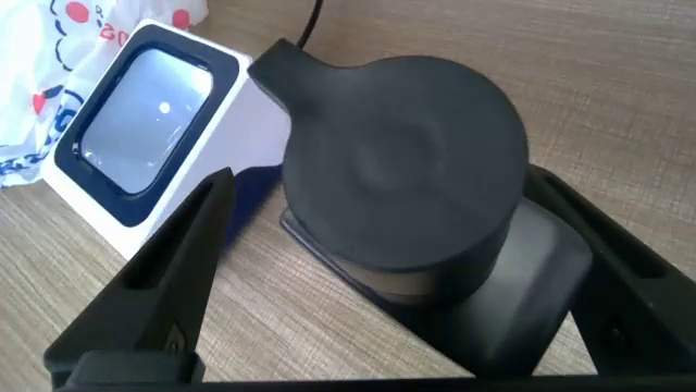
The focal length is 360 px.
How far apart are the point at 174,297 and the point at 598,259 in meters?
0.095

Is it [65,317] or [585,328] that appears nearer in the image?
[585,328]

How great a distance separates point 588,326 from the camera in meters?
0.084

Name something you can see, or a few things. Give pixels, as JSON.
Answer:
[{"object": "black cap", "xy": [401, 208]}]

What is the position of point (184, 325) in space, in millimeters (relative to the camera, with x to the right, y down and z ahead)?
(-37, 30, 80)

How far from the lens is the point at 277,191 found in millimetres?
204

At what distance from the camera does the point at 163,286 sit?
0.074 metres

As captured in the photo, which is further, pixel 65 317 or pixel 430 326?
pixel 65 317

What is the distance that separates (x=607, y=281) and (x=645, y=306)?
1.0 cm

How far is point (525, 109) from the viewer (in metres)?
0.173

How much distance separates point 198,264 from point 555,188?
9.9 cm

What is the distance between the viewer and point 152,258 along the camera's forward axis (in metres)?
0.082

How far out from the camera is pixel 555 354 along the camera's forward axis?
138 millimetres

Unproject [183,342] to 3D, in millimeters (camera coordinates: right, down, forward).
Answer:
(-37, 33, 79)

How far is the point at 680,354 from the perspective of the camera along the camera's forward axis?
0.060m

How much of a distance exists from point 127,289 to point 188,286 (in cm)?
1.3

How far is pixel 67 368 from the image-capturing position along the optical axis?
0.060 m

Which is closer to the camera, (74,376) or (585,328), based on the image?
(74,376)
